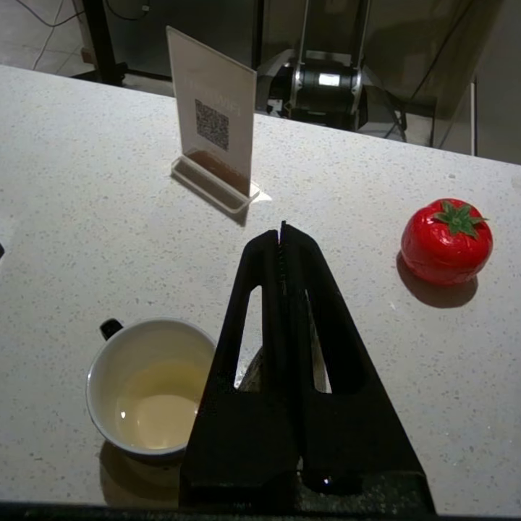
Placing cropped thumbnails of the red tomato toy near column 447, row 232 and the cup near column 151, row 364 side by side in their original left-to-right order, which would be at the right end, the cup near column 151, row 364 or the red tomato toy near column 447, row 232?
The red tomato toy.
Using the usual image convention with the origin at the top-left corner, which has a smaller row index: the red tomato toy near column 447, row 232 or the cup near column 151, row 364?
The red tomato toy.
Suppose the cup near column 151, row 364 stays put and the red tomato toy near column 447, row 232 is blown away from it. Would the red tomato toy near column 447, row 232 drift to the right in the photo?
Yes.
